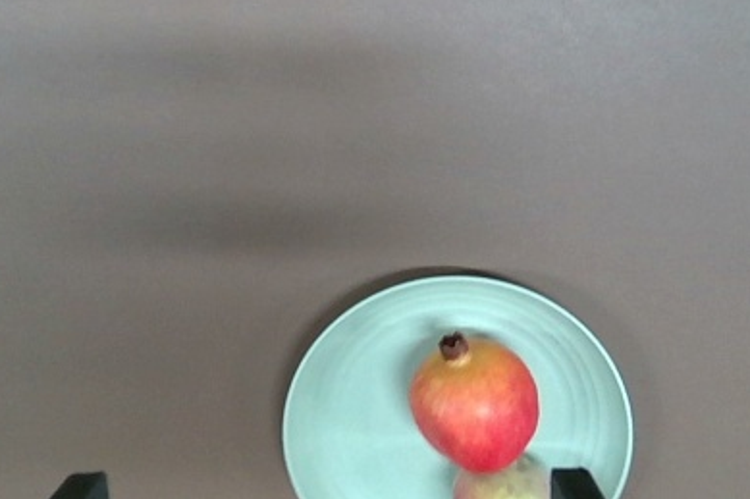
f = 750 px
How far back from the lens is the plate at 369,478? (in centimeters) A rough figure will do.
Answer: Approx. 51 centimeters.
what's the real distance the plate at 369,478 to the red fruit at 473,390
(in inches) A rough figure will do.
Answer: Approx. 5 inches.
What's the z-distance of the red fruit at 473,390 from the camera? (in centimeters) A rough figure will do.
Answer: Approx. 42 centimeters.
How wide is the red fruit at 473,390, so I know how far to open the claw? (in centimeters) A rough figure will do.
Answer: Approx. 8 centimeters.
